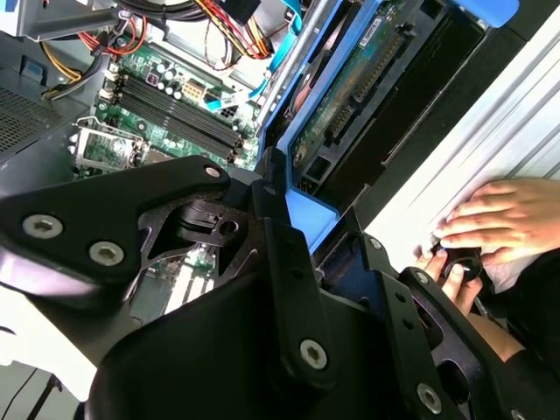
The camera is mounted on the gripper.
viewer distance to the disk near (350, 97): 12 cm
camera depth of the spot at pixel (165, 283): 44 cm
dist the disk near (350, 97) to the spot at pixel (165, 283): 39 cm
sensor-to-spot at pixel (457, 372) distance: 10 cm
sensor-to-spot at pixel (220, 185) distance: 11 cm
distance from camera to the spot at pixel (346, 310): 9 cm
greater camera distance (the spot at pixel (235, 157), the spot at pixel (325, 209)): The spot at pixel (235, 157)
